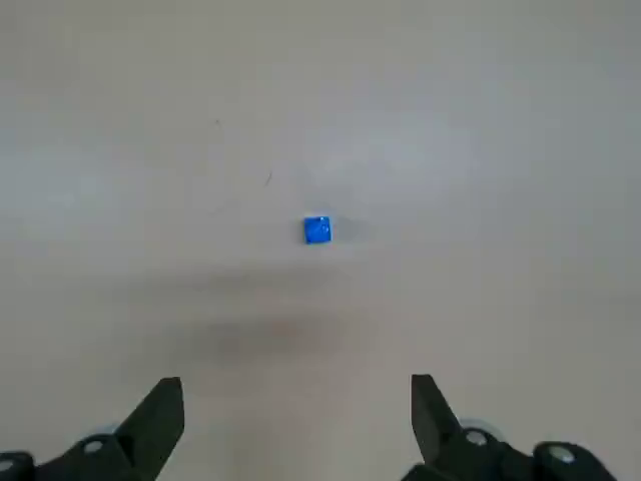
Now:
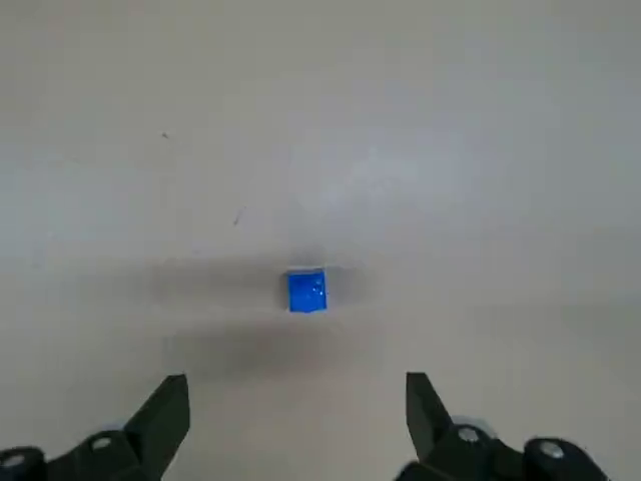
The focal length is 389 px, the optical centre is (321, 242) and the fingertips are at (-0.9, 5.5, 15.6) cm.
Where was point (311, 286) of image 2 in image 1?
[320, 225]
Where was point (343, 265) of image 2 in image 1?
[343, 214]
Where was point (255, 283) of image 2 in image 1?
[280, 226]
